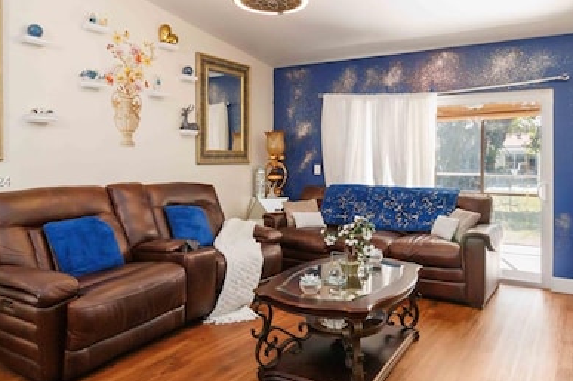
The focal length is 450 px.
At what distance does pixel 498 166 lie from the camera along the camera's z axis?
4670 millimetres

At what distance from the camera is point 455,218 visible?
422 centimetres

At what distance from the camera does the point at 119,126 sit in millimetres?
4121

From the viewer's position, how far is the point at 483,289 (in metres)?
3.73

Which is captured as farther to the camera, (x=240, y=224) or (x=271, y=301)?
(x=240, y=224)

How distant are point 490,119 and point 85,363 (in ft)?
14.0

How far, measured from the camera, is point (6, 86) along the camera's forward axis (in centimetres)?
336

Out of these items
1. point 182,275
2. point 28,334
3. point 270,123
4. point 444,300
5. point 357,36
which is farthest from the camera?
point 270,123

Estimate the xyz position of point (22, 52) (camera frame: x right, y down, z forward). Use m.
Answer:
(-2.01, -1.05, 3.44)

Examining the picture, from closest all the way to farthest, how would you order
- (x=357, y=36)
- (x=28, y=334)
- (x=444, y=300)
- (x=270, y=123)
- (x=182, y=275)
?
(x=28, y=334) → (x=182, y=275) → (x=444, y=300) → (x=357, y=36) → (x=270, y=123)

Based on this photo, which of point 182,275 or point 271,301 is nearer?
point 271,301

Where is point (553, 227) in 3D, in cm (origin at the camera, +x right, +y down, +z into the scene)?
(257, 35, 428)

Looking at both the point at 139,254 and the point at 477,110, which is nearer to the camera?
the point at 139,254

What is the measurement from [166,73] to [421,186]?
9.64ft

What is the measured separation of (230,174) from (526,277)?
3392 millimetres

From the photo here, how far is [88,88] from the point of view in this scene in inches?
152

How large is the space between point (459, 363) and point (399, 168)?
267cm

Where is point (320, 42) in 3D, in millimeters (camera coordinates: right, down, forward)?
(378, -1636, 4909)

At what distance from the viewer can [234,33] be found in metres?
4.90

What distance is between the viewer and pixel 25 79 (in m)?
3.46

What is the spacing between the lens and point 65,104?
3715mm

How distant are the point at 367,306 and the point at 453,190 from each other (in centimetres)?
267

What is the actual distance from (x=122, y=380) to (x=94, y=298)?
484mm
